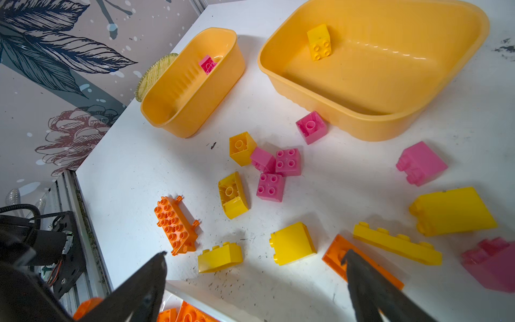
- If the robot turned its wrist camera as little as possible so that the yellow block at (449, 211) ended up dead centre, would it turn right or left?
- right
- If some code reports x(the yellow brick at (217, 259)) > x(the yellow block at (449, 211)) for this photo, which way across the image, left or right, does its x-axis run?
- left
